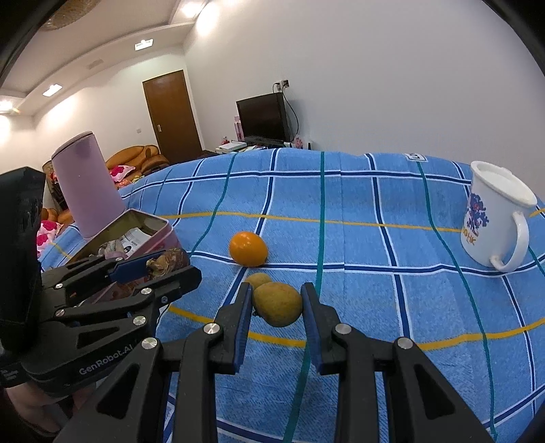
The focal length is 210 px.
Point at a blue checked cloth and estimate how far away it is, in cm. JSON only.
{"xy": [345, 223], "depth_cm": 24.7}
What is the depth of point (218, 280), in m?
0.20
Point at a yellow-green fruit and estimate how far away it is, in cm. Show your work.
Pixel: (277, 302)
Edges: (253, 304), (302, 304)
Size in pixels = 302 - 253 = 49 px
Actual size ≈ 2.6 cm
Distance = focal length × actual size / size in pixels = 210 × 2.6 / 49 = 11.1 cm
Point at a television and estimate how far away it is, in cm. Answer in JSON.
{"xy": [264, 119], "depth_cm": 169.5}
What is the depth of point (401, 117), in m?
0.88
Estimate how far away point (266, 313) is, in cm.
10.4
